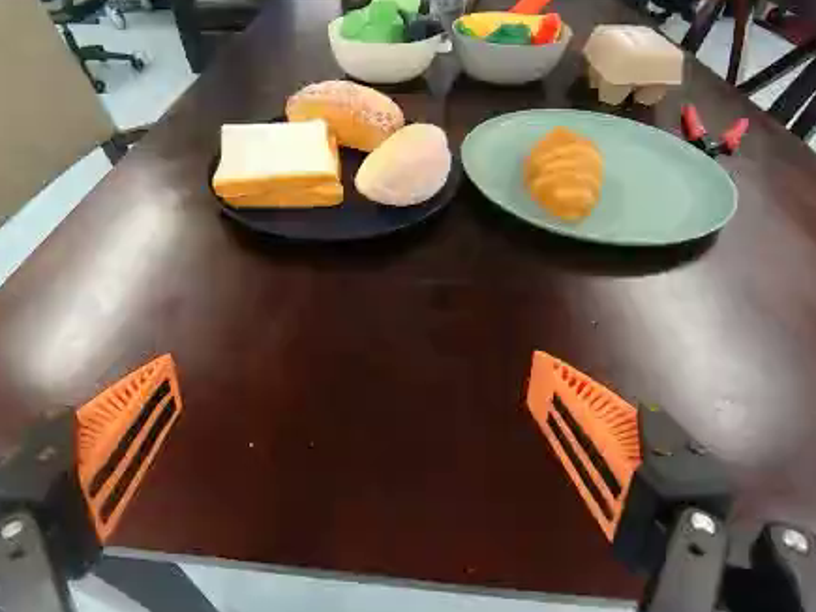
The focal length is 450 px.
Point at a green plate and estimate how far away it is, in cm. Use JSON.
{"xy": [691, 203], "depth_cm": 41.9}
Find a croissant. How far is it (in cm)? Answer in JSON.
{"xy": [561, 177], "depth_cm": 40.4}
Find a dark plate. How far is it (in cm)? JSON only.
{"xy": [332, 222], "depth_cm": 39.7}
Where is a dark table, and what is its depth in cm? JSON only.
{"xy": [355, 306], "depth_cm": 33.5}
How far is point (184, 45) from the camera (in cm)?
245.0
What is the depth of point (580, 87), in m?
0.646
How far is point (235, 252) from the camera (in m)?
0.382
